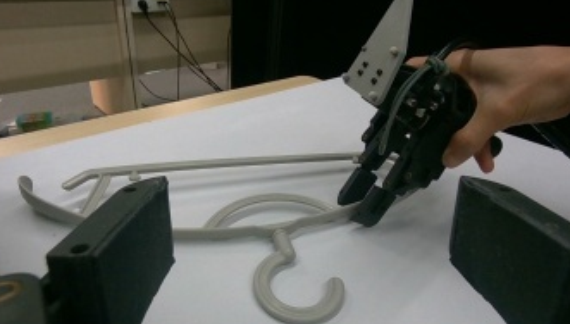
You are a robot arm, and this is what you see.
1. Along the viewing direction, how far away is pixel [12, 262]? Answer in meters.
About 0.268 m.
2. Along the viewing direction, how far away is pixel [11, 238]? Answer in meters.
About 0.288 m.
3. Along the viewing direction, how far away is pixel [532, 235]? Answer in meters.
About 0.075 m.
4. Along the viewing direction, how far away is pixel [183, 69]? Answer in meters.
About 1.919 m.
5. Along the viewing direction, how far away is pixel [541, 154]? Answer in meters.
About 0.499 m.
